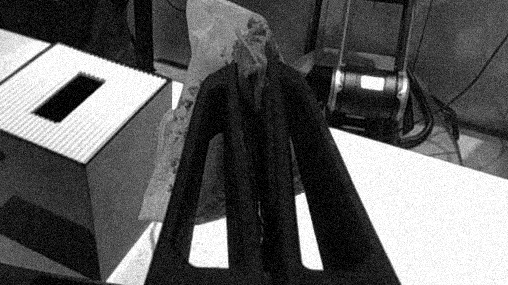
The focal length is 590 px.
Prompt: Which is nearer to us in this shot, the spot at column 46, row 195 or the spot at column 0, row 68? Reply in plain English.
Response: It looks like the spot at column 46, row 195 is nearer.

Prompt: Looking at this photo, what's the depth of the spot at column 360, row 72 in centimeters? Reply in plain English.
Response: About 141.0 cm.

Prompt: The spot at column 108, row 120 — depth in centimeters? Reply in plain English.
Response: Its depth is about 47.9 cm.

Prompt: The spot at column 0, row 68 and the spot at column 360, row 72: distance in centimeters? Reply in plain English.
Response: Close to 87.6 cm.

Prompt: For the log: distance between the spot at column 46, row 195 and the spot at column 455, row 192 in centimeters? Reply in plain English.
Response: Close to 42.7 cm.

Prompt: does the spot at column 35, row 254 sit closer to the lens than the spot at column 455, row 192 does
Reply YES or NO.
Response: YES

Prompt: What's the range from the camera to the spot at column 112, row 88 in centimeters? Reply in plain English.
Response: Looks like 51.3 cm.

